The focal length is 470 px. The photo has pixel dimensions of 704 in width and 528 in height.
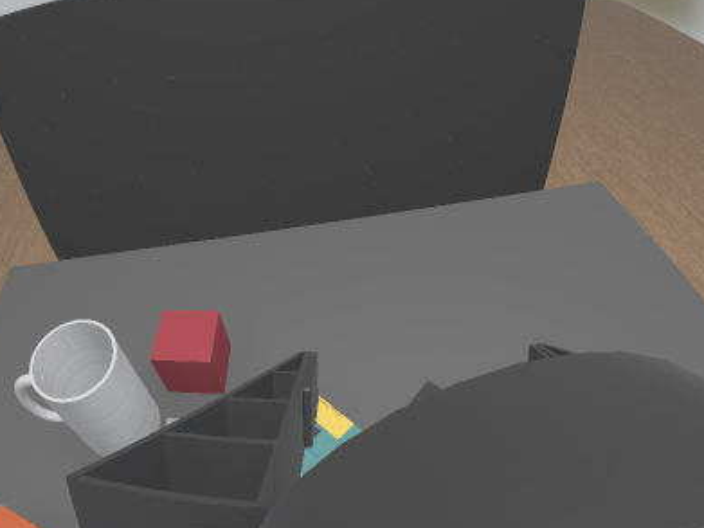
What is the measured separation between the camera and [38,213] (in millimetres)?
632

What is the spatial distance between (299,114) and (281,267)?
0.749 feet

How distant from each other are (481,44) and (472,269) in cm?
32.7

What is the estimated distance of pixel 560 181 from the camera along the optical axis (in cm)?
180.6

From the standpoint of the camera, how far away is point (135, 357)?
0.442m

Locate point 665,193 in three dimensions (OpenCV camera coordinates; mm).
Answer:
(1372, -266, 1745)

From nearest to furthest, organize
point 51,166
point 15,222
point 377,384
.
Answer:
point 377,384 < point 51,166 < point 15,222

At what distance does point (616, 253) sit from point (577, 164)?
5.115ft

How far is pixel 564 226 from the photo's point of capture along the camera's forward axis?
22.80 inches

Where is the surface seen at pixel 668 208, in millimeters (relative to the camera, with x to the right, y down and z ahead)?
(1332, -194, 1675)

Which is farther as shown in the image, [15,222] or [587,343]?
[15,222]

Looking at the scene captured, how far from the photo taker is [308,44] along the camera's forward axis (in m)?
0.556

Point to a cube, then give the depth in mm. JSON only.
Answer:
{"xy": [191, 352], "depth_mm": 385}

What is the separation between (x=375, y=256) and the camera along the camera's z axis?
546mm

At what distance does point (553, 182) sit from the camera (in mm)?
1797

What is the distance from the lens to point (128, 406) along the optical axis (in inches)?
13.23

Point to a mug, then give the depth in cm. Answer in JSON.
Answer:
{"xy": [80, 370], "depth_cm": 36.8}
